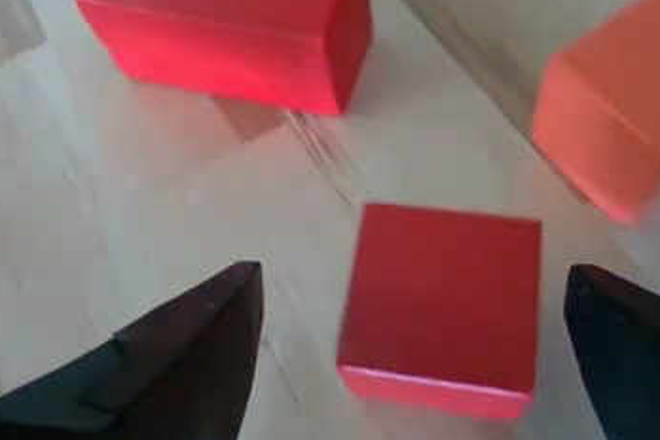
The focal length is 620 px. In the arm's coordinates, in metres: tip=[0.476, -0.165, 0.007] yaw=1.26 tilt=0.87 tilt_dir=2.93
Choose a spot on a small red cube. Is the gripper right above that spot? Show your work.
Small red cube: pixel (440, 308)
Going straight down, the gripper lands at: (426, 294)
Error right in the image ≈ 0.002 m
Error up in the image ≈ -0.007 m
Image right, in the arm's axes = (cos(yaw), sin(yaw)) = (cos(1.26), sin(1.26)) = (0.306, 0.952)
Image up, in the arm's axes = (-sin(yaw), cos(yaw)) = (-0.952, 0.306)
Move = error right × image right + error up × image up = 0.002 × (0.306, 0.952) + (-0.007) × (-0.952, 0.306) = (0.007, 0.000) m
New position = tip + move = (0.476, -0.165) + (0.007, 0.000) = (0.483, -0.165) m
Length of the move = √(0.007² + 0.000²) = 0.007 m
Lined up (within 0.02 m)? 0.007 < 0.02, so yes
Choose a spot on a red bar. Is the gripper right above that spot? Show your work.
Red bar: pixel (228, 12)
Going straight down, the gripper lands at: (426, 294)
Error right in the image ≈ -0.039 m
Error up in the image ≈ 0.059 m
Image right, in the arm's axes = (cos(yaw), sin(yaw)) = (cos(1.26), sin(1.26)) = (0.306, 0.952)
Image up, in the arm's axes = (-sin(yaw), cos(yaw)) = (-0.952, 0.306)
Move = error right × image right + error up × image up = -0.039 × (0.306, 0.952) + 0.059 × (-0.952, 0.306) = (-0.068, -0.019) m
New position = tip + move = (0.476, -0.165) + (-0.068, -0.019) = (0.408, -0.184) m
Length of the move = √((-0.068)² + (-0.019)²) = 0.071 m
Lined up (within 0.02 m)? 0.071 ≥ 0.02, so no
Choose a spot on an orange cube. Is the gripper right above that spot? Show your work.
Orange cube: pixel (651, 97)
Going straight down, the gripper lands at: (426, 294)
Error right in the image ≈ 0.043 m
Error up in the image ≈ 0.031 m
Image right, in the arm's axes = (cos(yaw), sin(yaw)) = (cos(1.26), sin(1.26)) = (0.306, 0.952)
Image up, in the arm's axes = (-sin(yaw), cos(yaw)) = (-0.952, 0.306)
Move = error right × image right + error up × image up = 0.043 × (0.306, 0.952) + 0.031 × (-0.952, 0.306) = (-0.016, 0.050) m
New position = tip + move = (0.476, -0.165) + (-0.016, 0.050) = (0.460, -0.115) m
Length of the move = √((-0.016)² + 0.050²) = 0.052 m
Lined up (within 0.02 m)? 0.052 ≥ 0.02, so no
